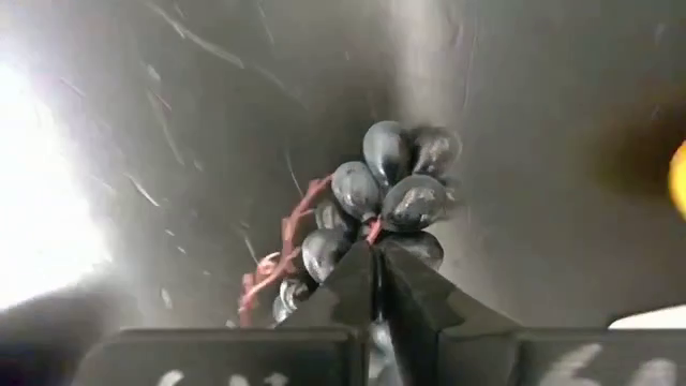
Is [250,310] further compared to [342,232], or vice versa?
[250,310]

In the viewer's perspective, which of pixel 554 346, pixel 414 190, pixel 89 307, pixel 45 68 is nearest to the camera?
pixel 554 346

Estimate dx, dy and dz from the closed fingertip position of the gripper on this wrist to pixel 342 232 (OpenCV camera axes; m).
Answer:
(-0.012, -0.004, 0.032)

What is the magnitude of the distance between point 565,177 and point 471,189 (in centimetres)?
4.3

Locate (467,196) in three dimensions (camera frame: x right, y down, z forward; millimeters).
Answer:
(57, 0, 163)

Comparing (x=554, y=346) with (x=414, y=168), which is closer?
(x=554, y=346)

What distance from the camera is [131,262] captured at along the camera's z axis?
0.181m

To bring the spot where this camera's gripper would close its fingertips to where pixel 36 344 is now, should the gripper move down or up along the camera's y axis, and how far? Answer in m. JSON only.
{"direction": "down", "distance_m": 0.068}

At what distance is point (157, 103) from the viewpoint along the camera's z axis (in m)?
0.155

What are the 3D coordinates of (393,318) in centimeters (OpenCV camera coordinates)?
(1.2, 3.0, 8.4)

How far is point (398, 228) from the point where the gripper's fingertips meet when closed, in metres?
0.021

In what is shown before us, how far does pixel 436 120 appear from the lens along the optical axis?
0.153 m

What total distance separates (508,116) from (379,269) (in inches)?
4.01

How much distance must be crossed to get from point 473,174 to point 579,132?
4.9 centimetres

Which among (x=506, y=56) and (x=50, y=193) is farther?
(x=50, y=193)

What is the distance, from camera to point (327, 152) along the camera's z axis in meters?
0.159

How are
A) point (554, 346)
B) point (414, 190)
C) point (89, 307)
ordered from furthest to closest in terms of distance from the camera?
point (89, 307)
point (414, 190)
point (554, 346)

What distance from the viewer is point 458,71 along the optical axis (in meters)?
0.146

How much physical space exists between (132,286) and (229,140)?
0.100 m

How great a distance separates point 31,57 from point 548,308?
0.273 meters

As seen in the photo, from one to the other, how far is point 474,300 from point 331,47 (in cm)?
11.7

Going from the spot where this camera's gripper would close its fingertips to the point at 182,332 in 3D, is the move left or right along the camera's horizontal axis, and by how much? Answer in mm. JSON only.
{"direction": "left", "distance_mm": 27}

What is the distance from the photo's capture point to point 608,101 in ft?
0.484

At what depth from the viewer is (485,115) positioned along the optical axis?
15.1 centimetres

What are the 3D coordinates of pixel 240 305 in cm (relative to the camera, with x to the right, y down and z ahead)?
(-5.7, 5.9, 18.6)

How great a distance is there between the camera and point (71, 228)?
0.578 ft

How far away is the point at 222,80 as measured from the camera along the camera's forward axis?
0.495 ft
